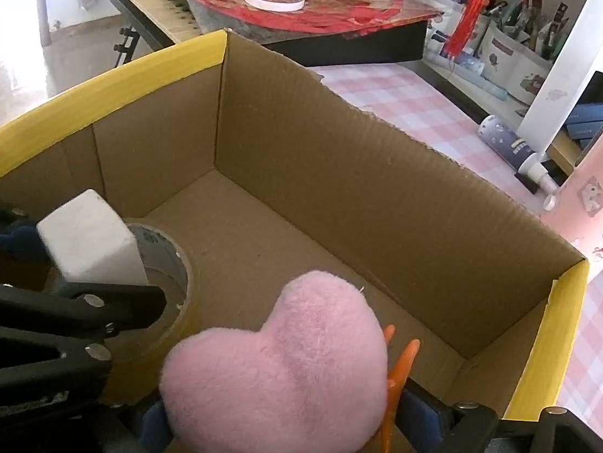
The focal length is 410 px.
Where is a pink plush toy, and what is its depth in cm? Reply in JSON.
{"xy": [276, 389], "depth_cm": 10.5}
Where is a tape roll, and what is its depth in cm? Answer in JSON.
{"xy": [167, 275], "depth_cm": 22.0}
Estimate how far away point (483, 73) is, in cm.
51.8
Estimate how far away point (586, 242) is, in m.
0.280
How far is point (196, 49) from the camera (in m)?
0.200
